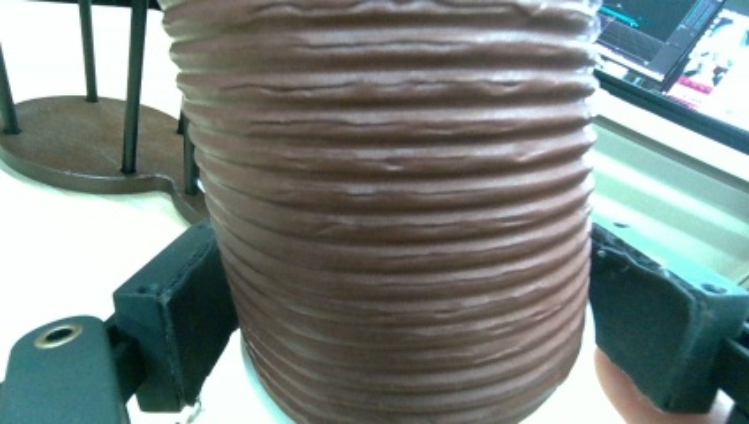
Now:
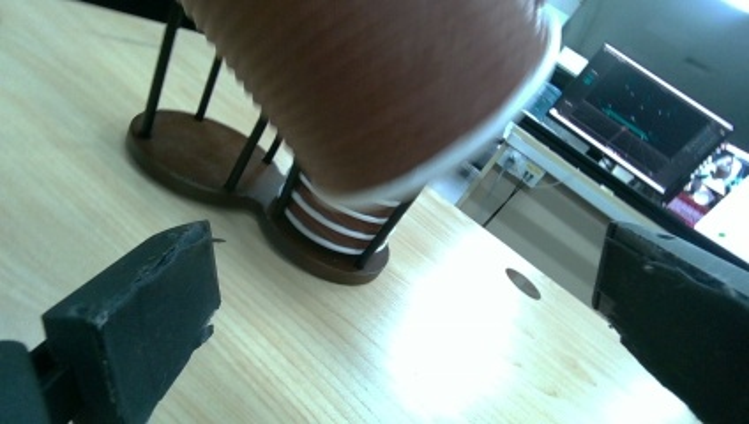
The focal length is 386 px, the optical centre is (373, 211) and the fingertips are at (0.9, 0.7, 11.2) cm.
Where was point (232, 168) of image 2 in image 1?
[123, 146]
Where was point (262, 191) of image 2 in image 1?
[173, 166]
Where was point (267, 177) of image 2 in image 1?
[182, 150]
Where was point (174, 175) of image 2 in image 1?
[51, 170]
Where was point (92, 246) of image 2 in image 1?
out of view
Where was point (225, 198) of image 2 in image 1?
[124, 183]
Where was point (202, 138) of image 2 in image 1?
[94, 121]
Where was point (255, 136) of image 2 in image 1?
[133, 100]
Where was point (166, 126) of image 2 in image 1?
[46, 115]
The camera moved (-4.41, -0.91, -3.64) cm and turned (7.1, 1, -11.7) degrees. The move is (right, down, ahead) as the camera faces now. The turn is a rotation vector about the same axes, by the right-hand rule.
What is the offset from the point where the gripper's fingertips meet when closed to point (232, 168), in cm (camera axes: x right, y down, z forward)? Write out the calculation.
Same point in image 1: (123, 146)
Lens distortion: small
Without the rotation = (123, 146) rotated by (-7.1, -1, 11.7) degrees = (132, 144)
Disparity in x = 132 - 232 = -100 px
Pixels from centre = 132 - 373 = -241 px
Depth = (focal length × move right - pixels from centre × move ahead) / disparity = (386 × (-4.41) - (-241) × (-3.64)) / (-100) = (-1702.26 - 877.24) / (-100) = -2579.5 / (-100) = 25.8 cm
Right of the camera = (x - centre x) × depth / focal length = (232 - 373) × 25.8 / 386 = -9.4 cm
Down from the camera = (y - centre y) × depth / focal length = (168 - 211) × 25.8 / 386 = -2.9 cm
From the fingertips = (right, down, depth) - fingertips = (-9.4, -2.9, 25.8) - (0.9, 0.7, 11.2) = (-10.3, -3.6, 14.6) cm
Between the fingers? no
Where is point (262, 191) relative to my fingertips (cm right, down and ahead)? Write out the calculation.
Same point in image 1: (173, 166)
Lens distortion: small
Without the rotation = (173, 166) rotated by (-7.1, -1, 11.7) degrees = (176, 173)
Disparity in x = 176 - 262 = -86 px
Pixels from centre = 176 - 373 = -197 px
Depth = (focal length × move right - pixels from centre × move ahead) / disparity = (386 × (-4.41) - (-197) × (-3.64)) / (-86) = (-1702.26 - 717.08) / (-86) = -2419.34 / (-86) = 28.1 cm
Right of the camera = (x - centre x) × depth / focal length = (262 - 373) × 28.1 / 386 = -8.1 cm
Down from the camera = (y - centre y) × depth / focal length = (191 - 211) × 28.1 / 386 = -1.5 cm
From the fingertips = (right, down, depth) - fingertips = (-8.1, -1.5, 28.1) - (0.9, 0.7, 11.2) = (-9.0, -2.2, 16.9) cm
Between the fingers? no
